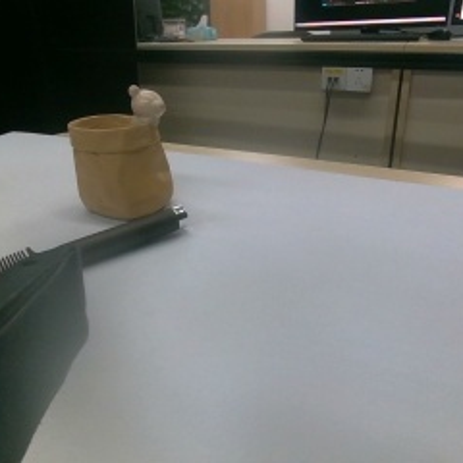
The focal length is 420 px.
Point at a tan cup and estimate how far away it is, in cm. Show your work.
Position in the image: (120, 157)
Edges: (75, 173), (165, 158)
Span in the image = √((165 - 75)² + (173 - 158)²) = 91 px
Real span ≈ 7.7 cm
Distance = focal length × real span / span in the image = 420 × 7.7 / 91 = 35.5 cm
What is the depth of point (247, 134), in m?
1.706
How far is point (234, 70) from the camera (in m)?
1.612
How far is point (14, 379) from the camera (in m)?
0.065
